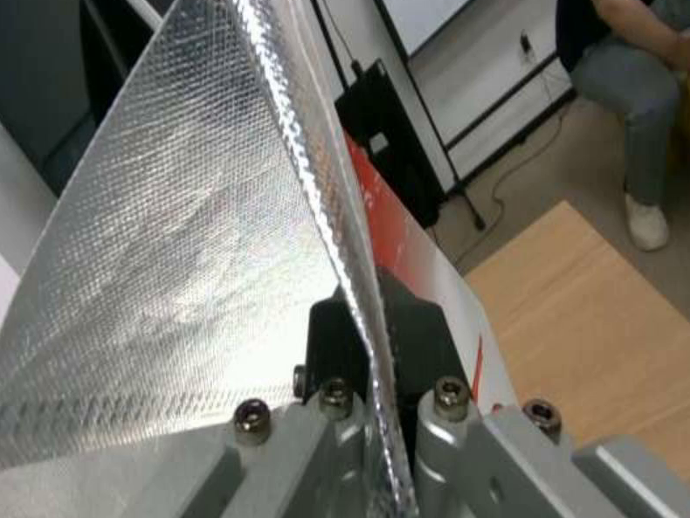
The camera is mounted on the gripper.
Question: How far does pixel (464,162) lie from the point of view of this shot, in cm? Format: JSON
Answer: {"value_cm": 277.1}

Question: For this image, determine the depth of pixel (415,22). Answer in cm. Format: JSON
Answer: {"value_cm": 226.9}

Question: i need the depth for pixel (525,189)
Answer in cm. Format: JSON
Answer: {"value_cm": 236.3}

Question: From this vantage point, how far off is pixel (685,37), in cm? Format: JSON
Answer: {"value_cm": 129.3}

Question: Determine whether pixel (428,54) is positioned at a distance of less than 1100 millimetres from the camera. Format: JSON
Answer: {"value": false}

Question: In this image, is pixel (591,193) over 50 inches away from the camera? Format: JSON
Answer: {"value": true}

